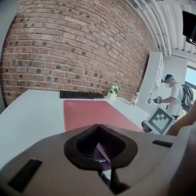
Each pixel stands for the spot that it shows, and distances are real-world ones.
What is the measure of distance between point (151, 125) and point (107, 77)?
2.331 ft

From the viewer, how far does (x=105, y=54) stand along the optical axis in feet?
1.93

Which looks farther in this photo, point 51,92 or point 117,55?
point 117,55

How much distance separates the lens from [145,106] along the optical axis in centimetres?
111.0

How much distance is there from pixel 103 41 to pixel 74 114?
753 mm

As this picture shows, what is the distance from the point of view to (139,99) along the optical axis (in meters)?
1.23

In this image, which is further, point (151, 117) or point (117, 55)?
point (117, 55)

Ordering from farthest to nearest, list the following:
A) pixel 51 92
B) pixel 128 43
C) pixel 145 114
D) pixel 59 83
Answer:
pixel 128 43 → pixel 145 114 → pixel 59 83 → pixel 51 92

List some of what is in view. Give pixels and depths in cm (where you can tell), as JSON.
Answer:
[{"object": "cloth", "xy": [105, 152]}, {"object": "black keyboard", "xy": [81, 95], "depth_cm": 54.2}, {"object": "small flower pot", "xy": [113, 91], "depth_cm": 66.1}, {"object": "person", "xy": [172, 96]}]

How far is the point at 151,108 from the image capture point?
101.8cm

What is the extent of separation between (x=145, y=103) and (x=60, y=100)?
4.886 ft

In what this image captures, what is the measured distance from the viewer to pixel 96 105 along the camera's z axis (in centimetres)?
48.3

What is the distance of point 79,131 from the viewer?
0.263ft

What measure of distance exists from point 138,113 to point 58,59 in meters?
0.90

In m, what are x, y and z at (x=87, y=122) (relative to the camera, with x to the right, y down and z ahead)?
(-0.052, 0.122, 0.288)

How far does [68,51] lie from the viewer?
1.368 ft

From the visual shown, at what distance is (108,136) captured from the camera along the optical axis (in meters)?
0.08

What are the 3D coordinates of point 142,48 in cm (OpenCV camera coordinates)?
(91.5, -99.9, 83.8)
